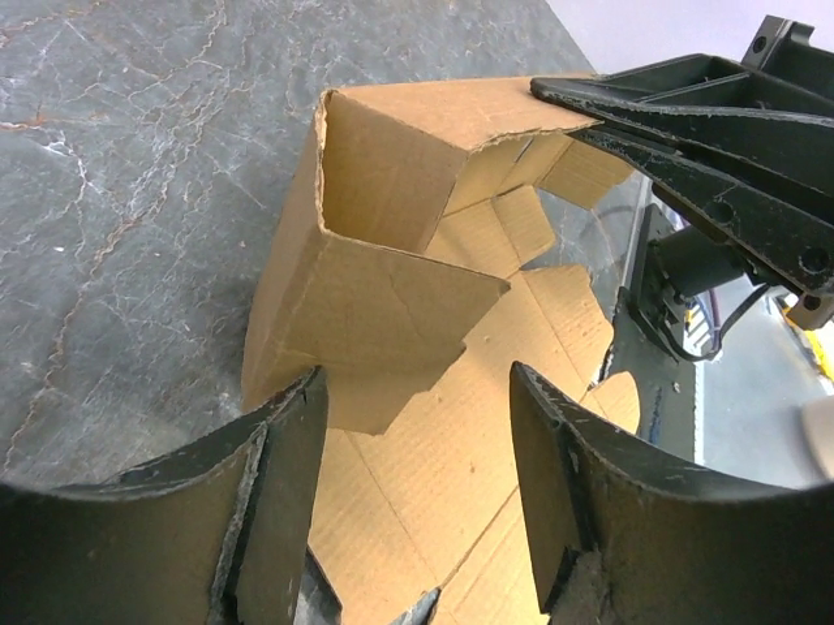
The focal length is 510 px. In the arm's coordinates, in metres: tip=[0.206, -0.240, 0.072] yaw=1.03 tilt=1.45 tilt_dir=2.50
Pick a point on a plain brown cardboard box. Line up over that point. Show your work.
Plain brown cardboard box: at (395, 285)
Spot straight below the gripper: (394, 392)
Offset right in the picture ≈ -0.024 m
Offset up in the picture ≈ 0.011 m
Picture right, in the arm's axes = (cos(yaw), sin(yaw)) = (cos(1.03), sin(1.03)) = (0.515, 0.857)
Picture up, in the arm's axes = (-sin(yaw), cos(yaw)) = (-0.857, 0.515)
Move = offset right × picture right + offset up × picture up = -0.024 × (0.515, 0.857) + 0.011 × (-0.857, 0.515) = (-0.022, -0.015) m
Goal = tip + move = (0.206, -0.240) + (-0.022, -0.015) = (0.184, -0.255) m
Length of the move = √((-0.022)² + (-0.015)²) = 0.027 m
Lined up before moving (within 0.02 m)? 0.027 ≥ 0.02, so no
